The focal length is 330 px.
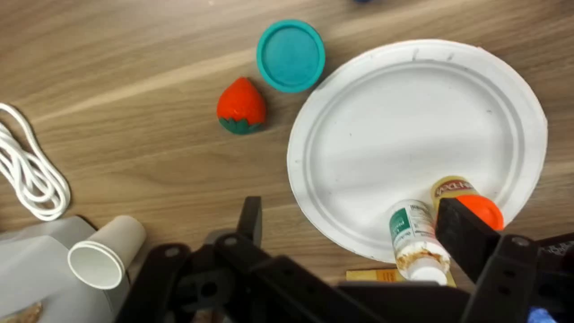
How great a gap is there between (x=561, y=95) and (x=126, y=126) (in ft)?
1.32

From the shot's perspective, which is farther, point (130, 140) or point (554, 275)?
point (130, 140)

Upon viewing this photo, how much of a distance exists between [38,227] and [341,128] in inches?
15.20

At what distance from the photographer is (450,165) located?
30.8cm

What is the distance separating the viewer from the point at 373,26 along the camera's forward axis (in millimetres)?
270

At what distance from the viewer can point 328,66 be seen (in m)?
0.29

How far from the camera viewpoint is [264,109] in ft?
0.95

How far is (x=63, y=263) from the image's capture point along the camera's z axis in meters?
0.36

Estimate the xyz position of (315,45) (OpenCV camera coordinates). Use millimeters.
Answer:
(19, -84, 233)

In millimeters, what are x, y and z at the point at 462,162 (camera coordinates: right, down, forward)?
(161, -2, 305)

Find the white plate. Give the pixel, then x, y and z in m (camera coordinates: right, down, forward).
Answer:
(403, 111), at (0.102, -0.046, 0.293)

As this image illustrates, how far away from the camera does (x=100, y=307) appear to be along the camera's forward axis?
0.39 meters

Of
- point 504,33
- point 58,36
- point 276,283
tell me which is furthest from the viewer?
point 58,36

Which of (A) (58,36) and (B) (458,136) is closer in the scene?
(B) (458,136)

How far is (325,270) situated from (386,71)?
0.24m

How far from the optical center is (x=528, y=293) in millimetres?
84

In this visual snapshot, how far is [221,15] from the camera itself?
0.937ft

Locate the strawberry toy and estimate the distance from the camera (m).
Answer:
[242,105], 0.275 m

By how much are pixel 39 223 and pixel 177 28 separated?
328 millimetres
